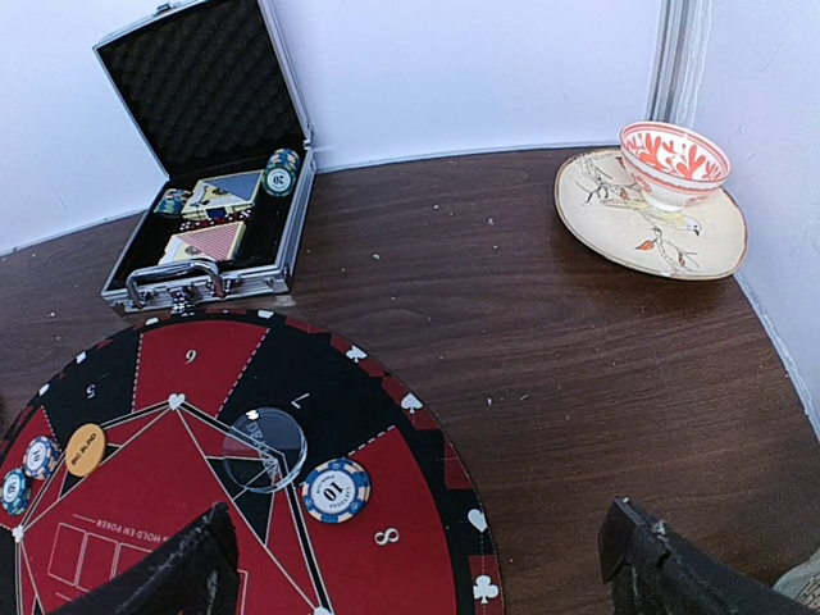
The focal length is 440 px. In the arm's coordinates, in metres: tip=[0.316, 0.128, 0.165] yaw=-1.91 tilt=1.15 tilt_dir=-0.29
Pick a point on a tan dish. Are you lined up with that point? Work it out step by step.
Tan dish: at (650, 224)
Where the gripper would land if it went straight down: (456, 586)
Error right in the image ≈ 0.203 m
Error up in the image ≈ 0.276 m
Image right, in the arm's axes = (cos(yaw), sin(yaw)) = (cos(-1.91), sin(-1.91)) = (-0.333, -0.943)
Image up, in the arm's axes = (-sin(yaw), cos(yaw)) = (0.943, -0.333)
Move = error right * image right + error up * image up = 0.203 * (-0.333, -0.943) + 0.276 * (0.943, -0.333) = (0.193, -0.283) m
New position = tip + move = (0.316, 0.128) + (0.193, -0.283) = (0.509, -0.155) m
Distance to move = sqrt(0.193^2 + (-0.283)^2) = 0.343 m
Lined up (within 0.02 m)? 0.343 >= 0.02, so no
